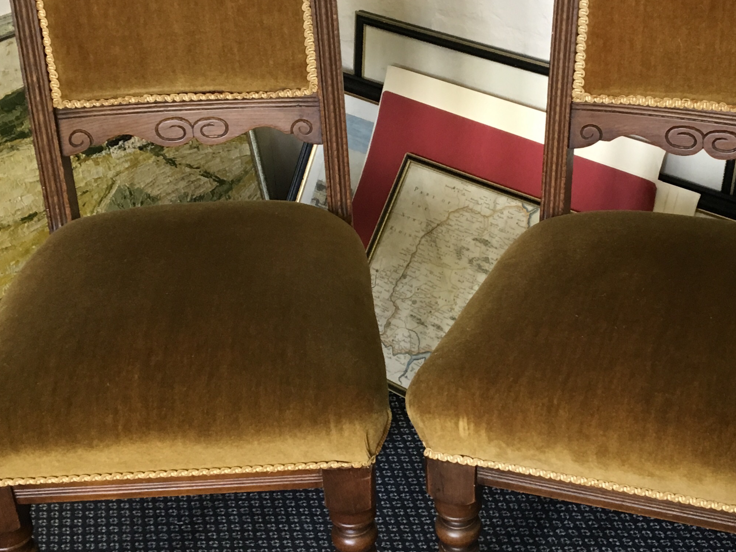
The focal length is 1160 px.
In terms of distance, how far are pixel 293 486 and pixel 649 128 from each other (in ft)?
2.32

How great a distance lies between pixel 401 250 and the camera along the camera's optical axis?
7.48 feet

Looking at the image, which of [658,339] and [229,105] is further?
[229,105]

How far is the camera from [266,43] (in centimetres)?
171

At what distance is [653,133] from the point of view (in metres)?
1.64

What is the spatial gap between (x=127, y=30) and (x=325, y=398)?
2.15 feet

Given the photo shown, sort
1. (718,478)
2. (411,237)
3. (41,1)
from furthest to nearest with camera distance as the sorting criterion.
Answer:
(411,237) → (41,1) → (718,478)

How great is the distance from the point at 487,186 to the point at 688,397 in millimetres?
902

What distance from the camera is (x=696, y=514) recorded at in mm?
1363

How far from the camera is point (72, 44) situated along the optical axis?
1.69 metres

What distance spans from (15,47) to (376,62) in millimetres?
695

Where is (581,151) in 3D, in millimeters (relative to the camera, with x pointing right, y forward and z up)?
(379, 2034, 220)

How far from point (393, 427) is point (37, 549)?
815 mm

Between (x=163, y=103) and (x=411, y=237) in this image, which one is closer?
(x=163, y=103)

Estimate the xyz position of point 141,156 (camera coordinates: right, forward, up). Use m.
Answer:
(-0.44, 2.31, 0.24)

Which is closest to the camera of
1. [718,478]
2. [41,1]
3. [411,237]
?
[718,478]

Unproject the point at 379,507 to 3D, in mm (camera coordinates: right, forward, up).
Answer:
(22, 2047, -406)

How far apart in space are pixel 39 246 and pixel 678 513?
1.07m

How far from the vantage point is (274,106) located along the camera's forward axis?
1.75m

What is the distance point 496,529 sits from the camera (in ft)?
6.51

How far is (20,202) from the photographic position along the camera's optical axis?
2.14m

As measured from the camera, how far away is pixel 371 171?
232 centimetres

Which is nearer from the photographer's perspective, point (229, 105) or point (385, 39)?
point (229, 105)
